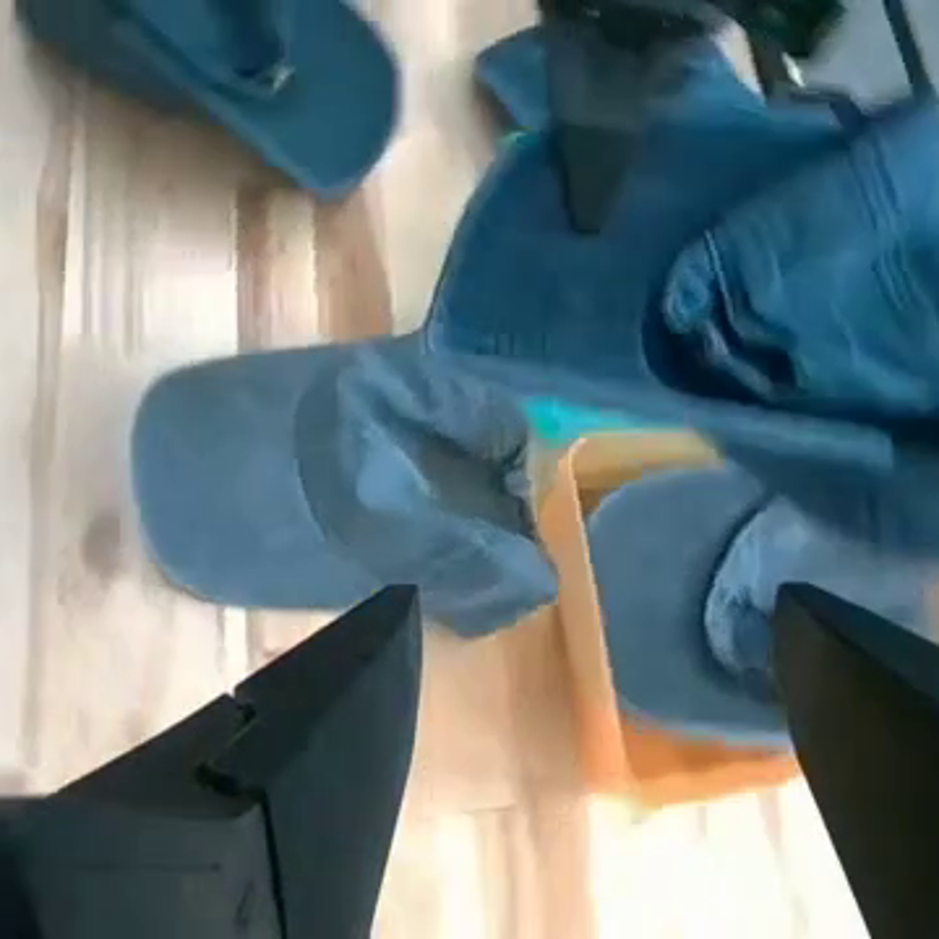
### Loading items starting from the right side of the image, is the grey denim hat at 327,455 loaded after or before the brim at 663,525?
After.

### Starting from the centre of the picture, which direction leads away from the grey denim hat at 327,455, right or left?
Right.

